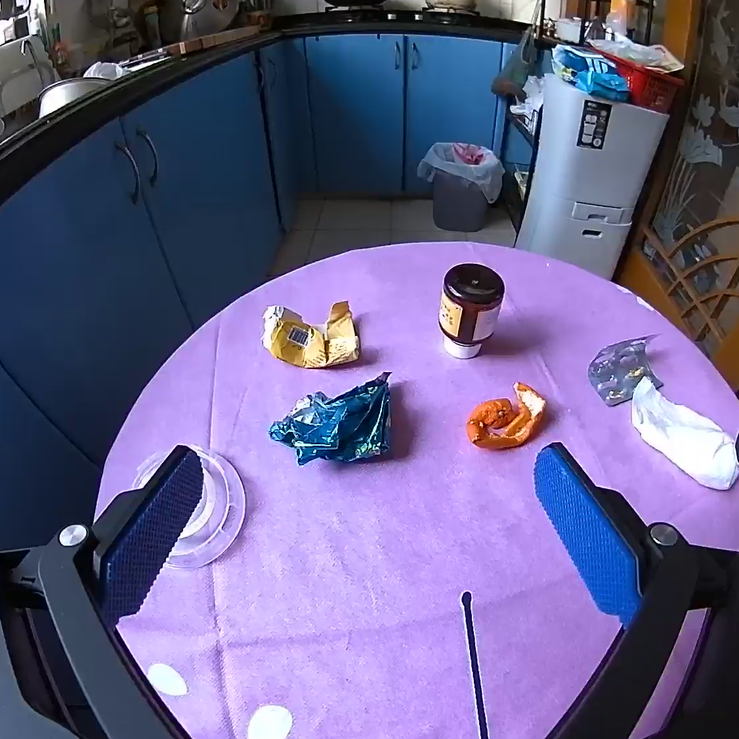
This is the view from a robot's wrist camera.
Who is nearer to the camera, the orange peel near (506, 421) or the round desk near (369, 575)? I'd say the round desk.
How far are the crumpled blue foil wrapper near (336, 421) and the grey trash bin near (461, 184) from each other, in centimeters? Around 133.1 centimeters, point to point.
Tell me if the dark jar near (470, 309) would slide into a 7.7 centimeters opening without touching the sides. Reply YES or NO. YES.
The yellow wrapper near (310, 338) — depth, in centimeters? 30.8 centimeters, roughly.
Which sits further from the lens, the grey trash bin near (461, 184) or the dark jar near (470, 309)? That would be the grey trash bin.
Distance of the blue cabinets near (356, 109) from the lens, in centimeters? That's 138.9 centimeters.
